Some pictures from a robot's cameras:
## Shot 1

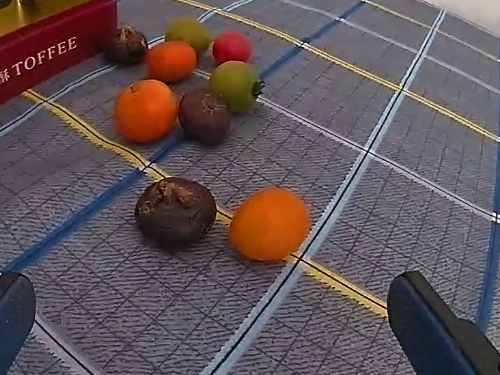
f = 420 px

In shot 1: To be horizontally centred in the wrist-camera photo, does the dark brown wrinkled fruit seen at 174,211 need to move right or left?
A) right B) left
A) right
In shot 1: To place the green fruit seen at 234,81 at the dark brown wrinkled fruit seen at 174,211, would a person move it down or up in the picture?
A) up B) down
B) down
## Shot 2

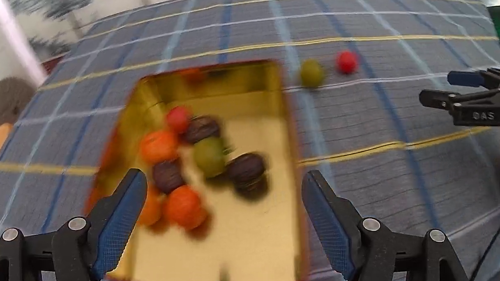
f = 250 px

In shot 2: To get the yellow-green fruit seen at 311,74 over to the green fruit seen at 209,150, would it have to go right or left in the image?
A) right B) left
B) left
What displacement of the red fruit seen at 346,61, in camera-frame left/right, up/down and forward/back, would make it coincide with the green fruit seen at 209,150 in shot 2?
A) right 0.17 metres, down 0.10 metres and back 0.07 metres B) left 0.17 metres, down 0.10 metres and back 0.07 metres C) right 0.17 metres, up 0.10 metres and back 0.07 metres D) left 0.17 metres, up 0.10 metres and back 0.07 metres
B) left 0.17 metres, down 0.10 metres and back 0.07 metres
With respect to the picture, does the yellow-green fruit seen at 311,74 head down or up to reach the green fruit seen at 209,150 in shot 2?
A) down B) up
A) down
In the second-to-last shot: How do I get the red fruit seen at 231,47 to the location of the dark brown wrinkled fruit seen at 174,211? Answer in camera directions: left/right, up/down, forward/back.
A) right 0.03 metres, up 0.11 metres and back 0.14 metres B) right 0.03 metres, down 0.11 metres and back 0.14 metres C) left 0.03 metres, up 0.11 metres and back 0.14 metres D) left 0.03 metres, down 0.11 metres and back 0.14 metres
D) left 0.03 metres, down 0.11 metres and back 0.14 metres
